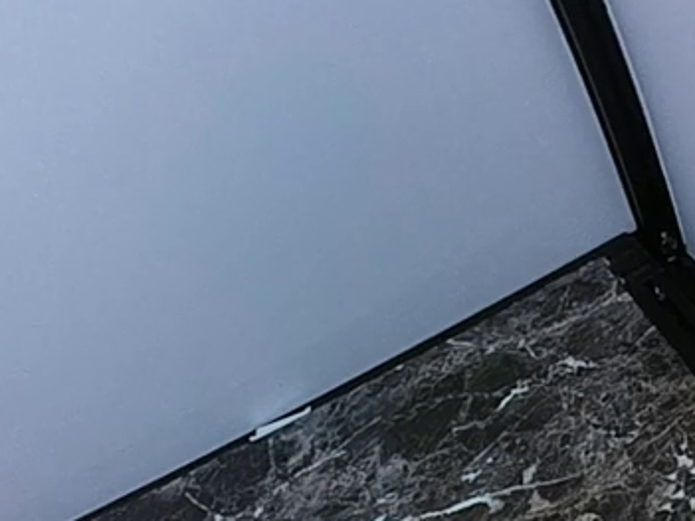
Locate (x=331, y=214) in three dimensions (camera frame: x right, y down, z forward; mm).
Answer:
(-12, -35, 529)

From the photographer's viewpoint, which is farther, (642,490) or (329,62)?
(329,62)

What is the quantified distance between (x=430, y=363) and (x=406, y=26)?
0.262 metres

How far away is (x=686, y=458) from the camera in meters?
0.349

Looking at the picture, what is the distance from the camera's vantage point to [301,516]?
481 mm

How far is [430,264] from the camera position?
1.825ft

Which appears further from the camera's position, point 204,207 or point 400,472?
point 204,207

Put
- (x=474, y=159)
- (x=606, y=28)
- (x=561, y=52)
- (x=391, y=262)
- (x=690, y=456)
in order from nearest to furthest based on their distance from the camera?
(x=690, y=456), (x=606, y=28), (x=561, y=52), (x=474, y=159), (x=391, y=262)

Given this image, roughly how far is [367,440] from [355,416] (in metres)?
0.033

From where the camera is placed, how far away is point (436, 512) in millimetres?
421

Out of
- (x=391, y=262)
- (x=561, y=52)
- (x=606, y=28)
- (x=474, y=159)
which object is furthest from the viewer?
(x=391, y=262)

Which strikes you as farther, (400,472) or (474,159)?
(474,159)

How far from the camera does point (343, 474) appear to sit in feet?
1.616

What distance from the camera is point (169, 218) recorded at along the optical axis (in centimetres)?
51.7

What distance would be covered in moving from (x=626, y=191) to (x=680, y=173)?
0.232ft

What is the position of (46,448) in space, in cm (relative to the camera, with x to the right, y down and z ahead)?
(-30.1, 18.2, 61.2)

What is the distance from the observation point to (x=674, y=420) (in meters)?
0.374

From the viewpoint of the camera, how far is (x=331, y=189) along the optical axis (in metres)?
0.519

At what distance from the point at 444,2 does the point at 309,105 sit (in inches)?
4.81

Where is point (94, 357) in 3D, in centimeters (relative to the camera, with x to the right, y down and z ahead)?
(-22.4, 8.3, 56.8)

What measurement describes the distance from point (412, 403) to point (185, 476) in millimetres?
233

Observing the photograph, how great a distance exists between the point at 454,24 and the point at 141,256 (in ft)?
0.982

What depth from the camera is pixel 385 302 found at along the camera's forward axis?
0.569 metres
